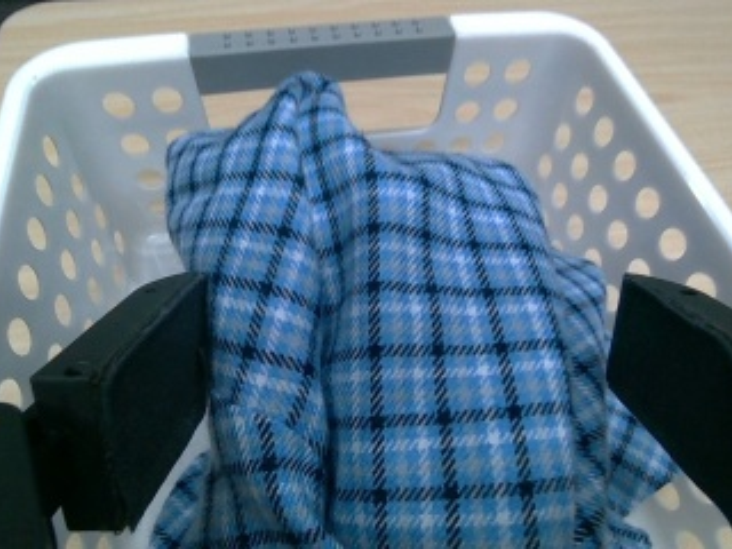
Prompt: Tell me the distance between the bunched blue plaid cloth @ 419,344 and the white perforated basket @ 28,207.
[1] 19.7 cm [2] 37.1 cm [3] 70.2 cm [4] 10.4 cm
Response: [4] 10.4 cm

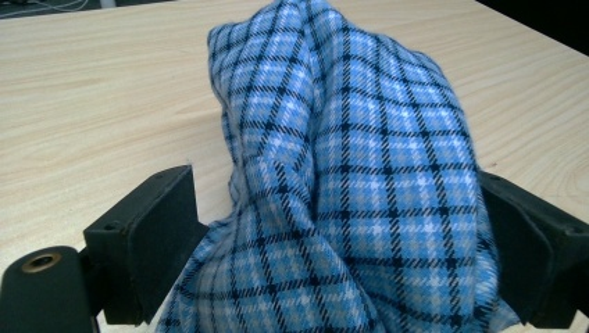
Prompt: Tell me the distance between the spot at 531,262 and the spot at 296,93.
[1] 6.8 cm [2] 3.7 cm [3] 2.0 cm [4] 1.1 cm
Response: [1] 6.8 cm

